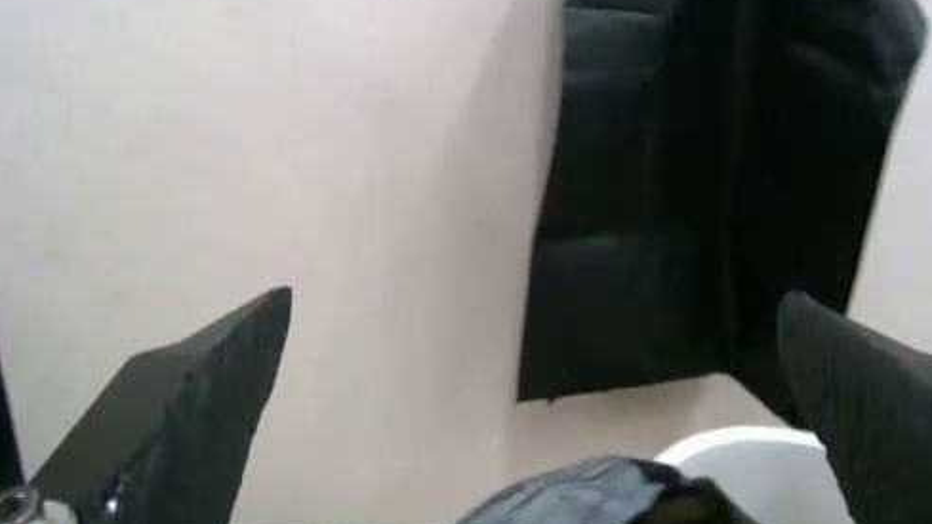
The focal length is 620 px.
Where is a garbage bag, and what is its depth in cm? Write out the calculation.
Position in the image: (746, 29)
Endpoints: (559, 112), (885, 146)
Size in pixels = sqrt((885 - 559)^2 + (146 - 112)^2) = 328 px
Actual size: about 23.5 cm
Depth = focal length * actual size / size in pixels = 620 * 23.5 / 328 = 44.4 cm
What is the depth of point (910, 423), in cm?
9.1
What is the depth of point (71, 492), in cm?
7.2
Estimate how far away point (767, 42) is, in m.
0.463
